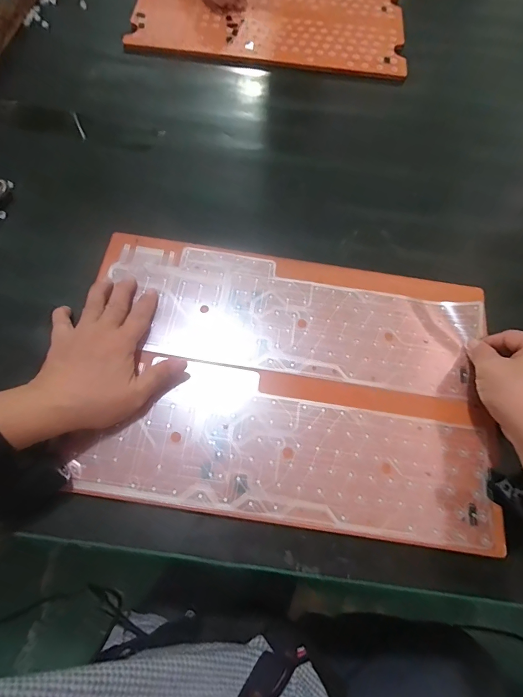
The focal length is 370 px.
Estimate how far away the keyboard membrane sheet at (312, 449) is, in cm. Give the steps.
Edges: (75, 457), (501, 521)
Real size: about 41.1 cm
Size in the image = sqrt((501 - 75)^2 + (521 - 457)^2) = 431 px
Distance = focal length * real size / size in the image = 370 * 41.1 / 431 = 35.3 cm
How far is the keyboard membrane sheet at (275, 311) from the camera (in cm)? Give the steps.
Edges: (108, 272), (485, 333)
Real size: about 40.9 cm
Size in the image = sqrt((485 - 108)^2 + (333 - 272)^2) = 382 px
Distance = focal length * real size / size in the image = 370 * 40.9 / 382 = 39.6 cm
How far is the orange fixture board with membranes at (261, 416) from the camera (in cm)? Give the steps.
Edges: (74, 449), (503, 515)
Real size: about 44.0 cm
Size in the image = sqrt((503 - 74)^2 + (515 - 449)^2) = 434 px
Distance = focal length * real size / size in the image = 370 * 44.0 / 434 = 37.5 cm
